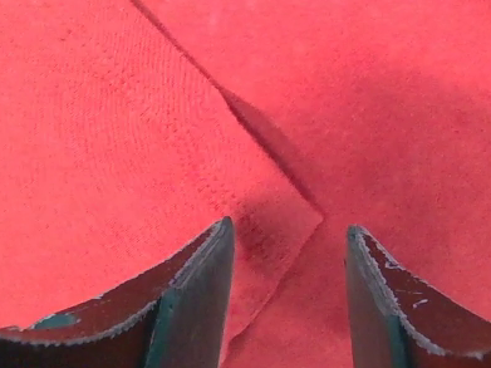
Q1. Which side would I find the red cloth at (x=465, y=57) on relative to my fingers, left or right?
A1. Right.

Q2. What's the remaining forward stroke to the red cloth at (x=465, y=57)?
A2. 5.5 centimetres.

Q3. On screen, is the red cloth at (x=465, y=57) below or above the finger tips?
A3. Above.

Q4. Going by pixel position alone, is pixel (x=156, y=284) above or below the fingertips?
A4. Below.

